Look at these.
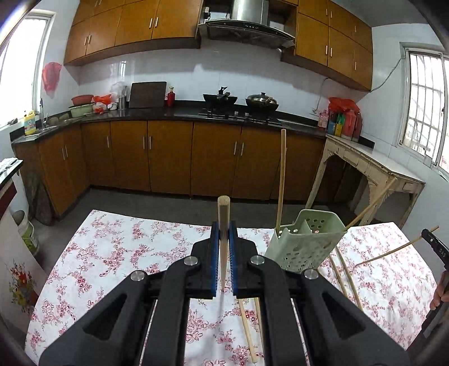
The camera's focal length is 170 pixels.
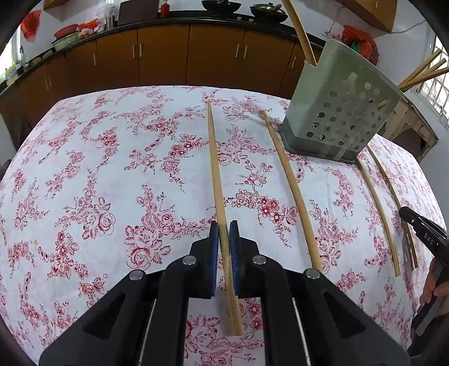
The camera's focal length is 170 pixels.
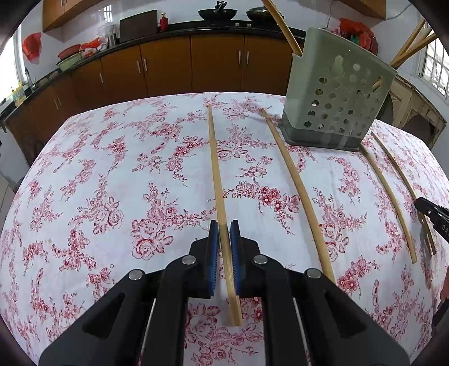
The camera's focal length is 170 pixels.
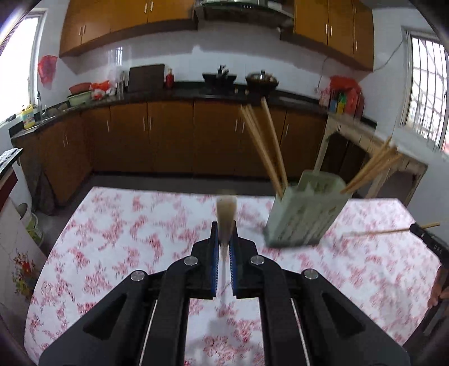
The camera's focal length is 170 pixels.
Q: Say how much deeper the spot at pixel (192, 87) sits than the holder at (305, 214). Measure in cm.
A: 135 centimeters
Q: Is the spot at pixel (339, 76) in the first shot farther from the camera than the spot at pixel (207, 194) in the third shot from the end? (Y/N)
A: Y
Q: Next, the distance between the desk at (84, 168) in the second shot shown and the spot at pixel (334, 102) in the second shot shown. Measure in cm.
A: 28 centimeters
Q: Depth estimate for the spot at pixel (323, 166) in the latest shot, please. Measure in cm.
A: 163 centimeters
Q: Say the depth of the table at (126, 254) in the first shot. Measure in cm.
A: 32 centimeters
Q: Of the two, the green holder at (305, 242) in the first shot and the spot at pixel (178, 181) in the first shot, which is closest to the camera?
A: The green holder at (305, 242) in the first shot
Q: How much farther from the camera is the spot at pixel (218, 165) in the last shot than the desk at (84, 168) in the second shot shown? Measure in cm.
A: 143 centimeters
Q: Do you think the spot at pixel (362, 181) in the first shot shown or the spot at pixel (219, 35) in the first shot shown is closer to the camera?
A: The spot at pixel (219, 35) in the first shot shown
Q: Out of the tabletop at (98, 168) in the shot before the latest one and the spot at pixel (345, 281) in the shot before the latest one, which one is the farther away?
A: The tabletop at (98, 168) in the shot before the latest one
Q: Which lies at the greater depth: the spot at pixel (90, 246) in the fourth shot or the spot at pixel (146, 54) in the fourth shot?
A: The spot at pixel (146, 54) in the fourth shot
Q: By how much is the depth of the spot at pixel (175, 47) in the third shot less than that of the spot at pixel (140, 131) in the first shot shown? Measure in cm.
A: 35 centimeters
